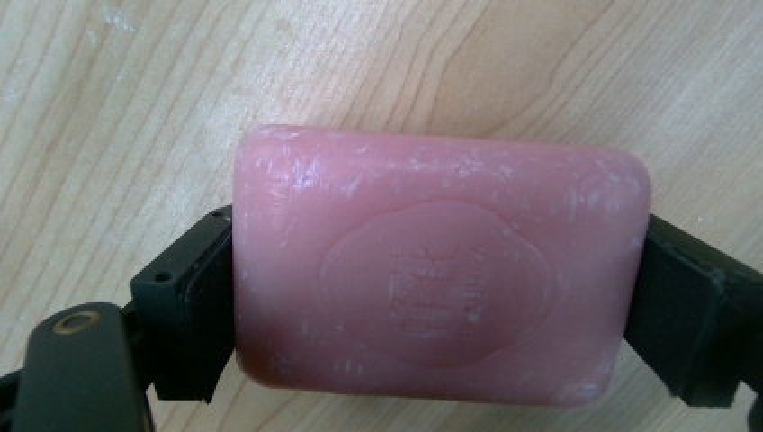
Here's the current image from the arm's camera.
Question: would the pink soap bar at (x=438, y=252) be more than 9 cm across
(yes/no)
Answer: no

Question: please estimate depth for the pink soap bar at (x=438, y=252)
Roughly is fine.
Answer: It's about 7 cm away.

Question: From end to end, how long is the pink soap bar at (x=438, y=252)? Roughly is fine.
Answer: It measures roughly 7 cm.

